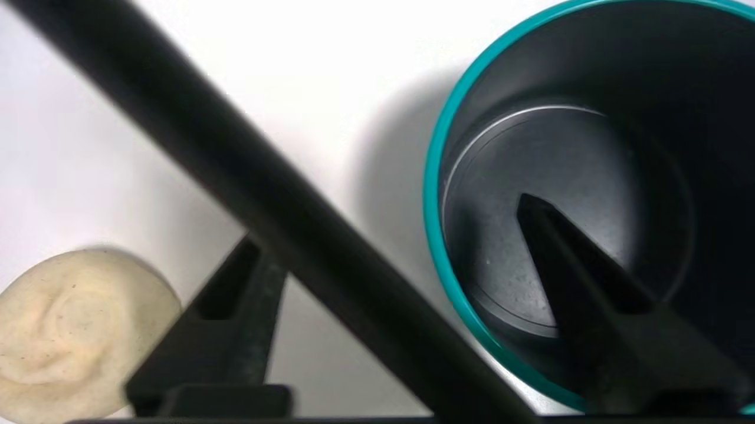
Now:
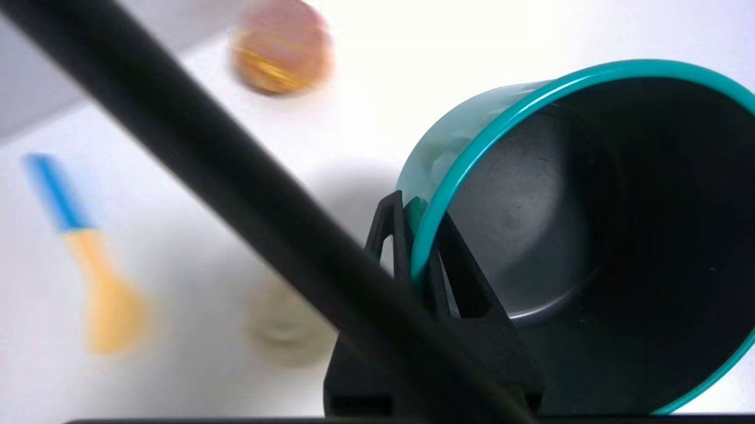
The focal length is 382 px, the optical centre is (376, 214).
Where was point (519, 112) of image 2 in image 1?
moved
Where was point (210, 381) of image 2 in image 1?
out of view
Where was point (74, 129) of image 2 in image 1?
out of view
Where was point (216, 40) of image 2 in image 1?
out of view
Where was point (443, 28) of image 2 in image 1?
out of view
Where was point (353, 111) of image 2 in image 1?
out of view
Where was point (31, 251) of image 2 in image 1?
out of view
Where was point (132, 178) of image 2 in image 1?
out of view
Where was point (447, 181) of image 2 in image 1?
moved
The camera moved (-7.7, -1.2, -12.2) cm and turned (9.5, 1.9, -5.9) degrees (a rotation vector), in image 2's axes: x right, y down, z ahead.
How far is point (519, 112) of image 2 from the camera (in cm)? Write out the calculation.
Match in image 1: it moved, so can't triangulate
Estimated depth: about 7.0 cm
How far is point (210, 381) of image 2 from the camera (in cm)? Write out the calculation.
Match in image 1: out of view, so can't triangulate
Estimated depth: about 27.2 cm
